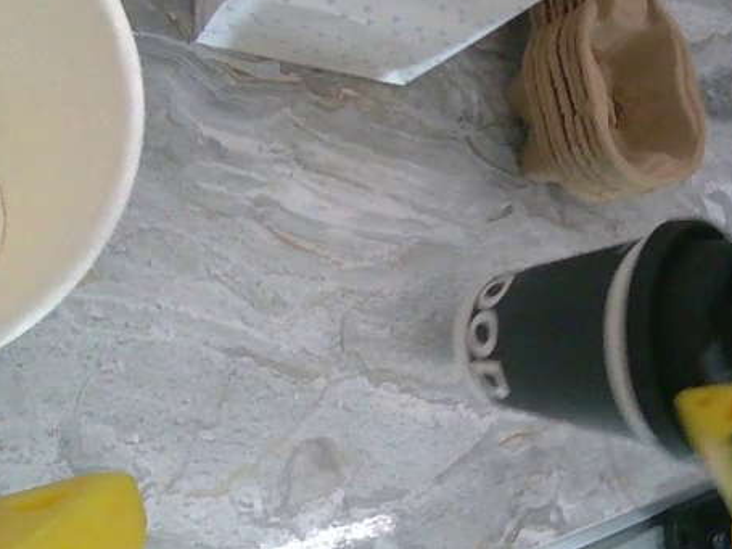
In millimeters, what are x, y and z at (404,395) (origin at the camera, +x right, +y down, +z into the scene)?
(20, 62, 325)

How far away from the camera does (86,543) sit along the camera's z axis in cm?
8.4

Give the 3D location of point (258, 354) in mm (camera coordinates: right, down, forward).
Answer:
(-48, 36, 290)

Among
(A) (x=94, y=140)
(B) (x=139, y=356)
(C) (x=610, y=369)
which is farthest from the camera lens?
(B) (x=139, y=356)

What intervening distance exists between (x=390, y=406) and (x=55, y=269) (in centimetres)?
24.3

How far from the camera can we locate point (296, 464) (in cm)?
29.3

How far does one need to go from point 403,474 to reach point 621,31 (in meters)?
0.265

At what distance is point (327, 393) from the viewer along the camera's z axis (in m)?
0.305

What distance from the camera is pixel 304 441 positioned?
0.296 metres

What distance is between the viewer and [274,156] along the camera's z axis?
11.97 inches

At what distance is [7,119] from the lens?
15.4cm

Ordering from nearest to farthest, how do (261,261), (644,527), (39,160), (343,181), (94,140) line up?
(94,140), (39,160), (261,261), (343,181), (644,527)

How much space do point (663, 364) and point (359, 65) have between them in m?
0.204

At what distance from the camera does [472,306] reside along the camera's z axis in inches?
11.47

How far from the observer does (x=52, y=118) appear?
12.9 cm

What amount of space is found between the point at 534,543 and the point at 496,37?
0.305 metres

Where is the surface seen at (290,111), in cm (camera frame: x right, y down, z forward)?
(-3.6, -7.9, 31.1)

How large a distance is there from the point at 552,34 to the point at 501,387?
186mm

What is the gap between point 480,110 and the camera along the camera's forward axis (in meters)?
0.372

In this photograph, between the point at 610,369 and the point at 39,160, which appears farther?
the point at 610,369

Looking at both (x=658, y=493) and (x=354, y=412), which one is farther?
(x=658, y=493)

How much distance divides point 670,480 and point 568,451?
0.108m

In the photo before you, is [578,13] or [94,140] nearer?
[94,140]
